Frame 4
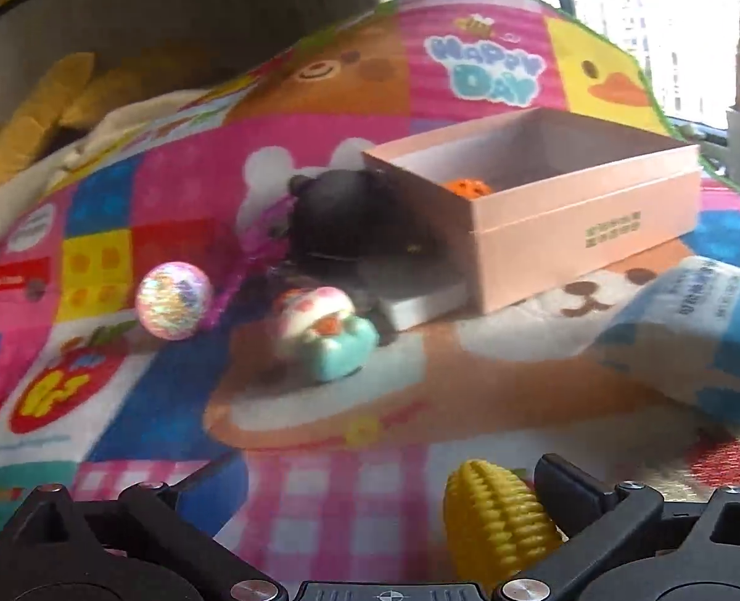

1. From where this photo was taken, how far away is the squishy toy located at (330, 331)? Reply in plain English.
The depth is 22cm.
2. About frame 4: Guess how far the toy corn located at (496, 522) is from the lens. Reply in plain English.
The depth is 11cm.
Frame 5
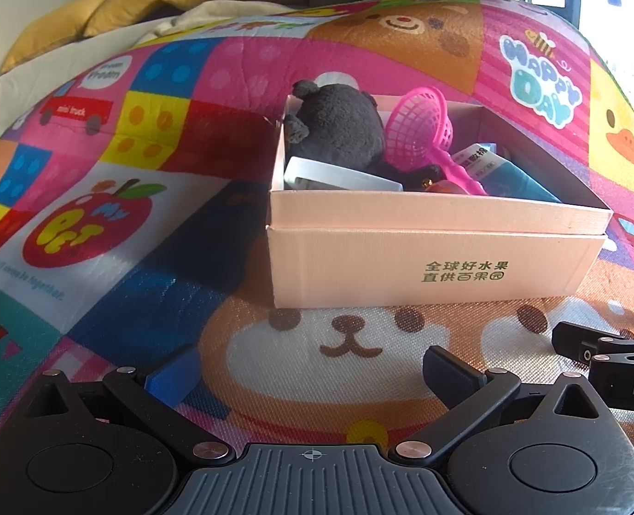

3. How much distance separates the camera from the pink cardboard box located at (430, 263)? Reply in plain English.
16cm.
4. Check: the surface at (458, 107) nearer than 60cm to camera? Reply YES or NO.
YES
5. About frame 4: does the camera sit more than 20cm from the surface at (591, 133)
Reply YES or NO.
YES
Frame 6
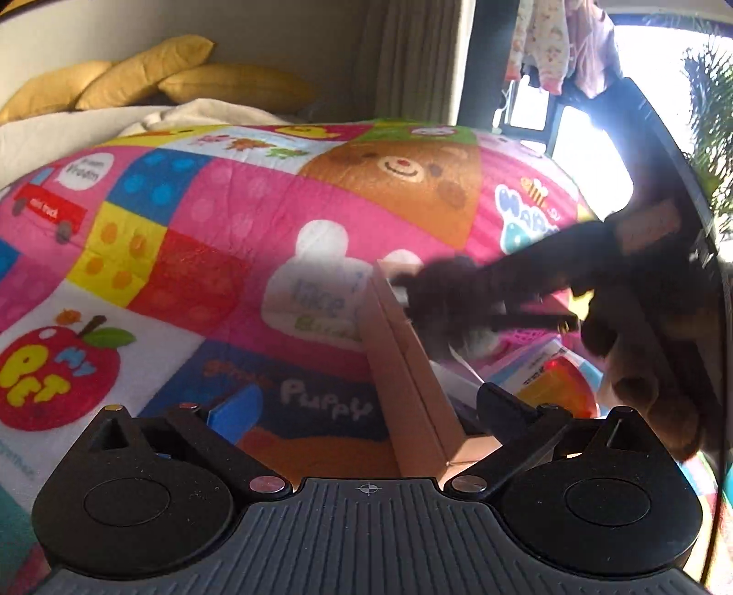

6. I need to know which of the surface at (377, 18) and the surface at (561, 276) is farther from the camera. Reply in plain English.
The surface at (377, 18) sits farther back.
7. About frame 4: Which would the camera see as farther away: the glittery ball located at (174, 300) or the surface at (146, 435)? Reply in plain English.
The glittery ball located at (174, 300), by depth.
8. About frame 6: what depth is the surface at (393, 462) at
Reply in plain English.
Close to 19cm.
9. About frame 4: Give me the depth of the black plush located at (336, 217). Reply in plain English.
About 30cm from the camera.
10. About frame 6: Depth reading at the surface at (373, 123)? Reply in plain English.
Roughly 62cm.
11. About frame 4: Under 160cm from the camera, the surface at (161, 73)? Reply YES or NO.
YES
